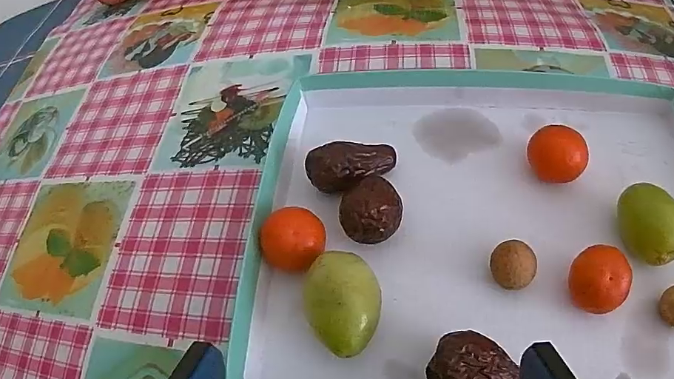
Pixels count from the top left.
In this photo, with respect to the wrinkled dark fruit at column 471, row 372, does the green mango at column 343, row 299 appear left or right? Return JSON.

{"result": "left"}

In this gripper camera view, is the green mango too wide to fit between fingers that open to 4.8cm? Return JSON.

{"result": false}

Image-space vertical direction of the wrinkled dark fruit at column 471, row 372 relative to the green mango: up or down? Return JSON.

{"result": "down"}

